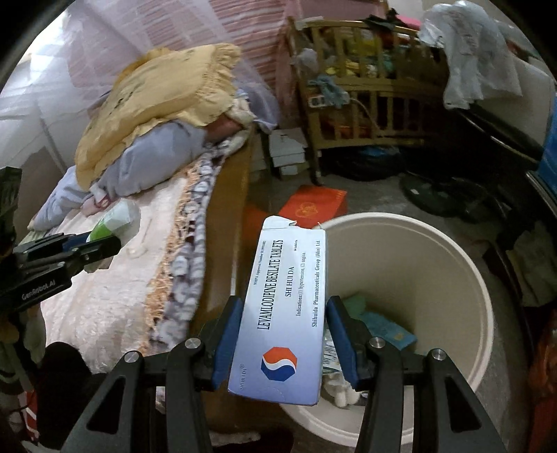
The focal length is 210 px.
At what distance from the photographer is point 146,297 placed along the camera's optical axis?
24.1 cm

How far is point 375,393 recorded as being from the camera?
50mm

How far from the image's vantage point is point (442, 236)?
0.712 ft

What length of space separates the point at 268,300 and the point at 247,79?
0.843m

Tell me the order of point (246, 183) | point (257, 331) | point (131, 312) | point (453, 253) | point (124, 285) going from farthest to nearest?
1. point (246, 183)
2. point (124, 285)
3. point (131, 312)
4. point (453, 253)
5. point (257, 331)

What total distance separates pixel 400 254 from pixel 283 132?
45.81 inches

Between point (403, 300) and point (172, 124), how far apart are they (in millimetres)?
610

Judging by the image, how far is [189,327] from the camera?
0.673 feet

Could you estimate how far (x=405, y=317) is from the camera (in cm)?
34.1

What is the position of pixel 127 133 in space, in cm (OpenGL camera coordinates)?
(-41.5, 30.7, -41.2)

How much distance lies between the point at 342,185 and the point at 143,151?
926mm

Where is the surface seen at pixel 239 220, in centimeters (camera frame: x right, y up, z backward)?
(-6.1, 4.0, -31.7)

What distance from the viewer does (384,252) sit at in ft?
0.935

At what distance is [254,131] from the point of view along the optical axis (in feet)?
1.945

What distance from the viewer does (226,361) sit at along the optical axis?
8.2 cm

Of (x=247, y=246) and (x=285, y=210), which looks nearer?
(x=247, y=246)

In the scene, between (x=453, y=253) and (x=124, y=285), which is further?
(x=124, y=285)

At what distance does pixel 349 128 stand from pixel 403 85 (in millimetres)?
361

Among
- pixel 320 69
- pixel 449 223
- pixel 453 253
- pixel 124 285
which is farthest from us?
pixel 449 223

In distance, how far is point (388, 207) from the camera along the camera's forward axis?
0.892 metres

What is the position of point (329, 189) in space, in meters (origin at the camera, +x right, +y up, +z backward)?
(0.209, 0.243, -0.872)

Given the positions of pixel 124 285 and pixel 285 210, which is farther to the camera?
pixel 285 210

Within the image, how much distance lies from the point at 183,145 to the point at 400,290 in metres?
0.534
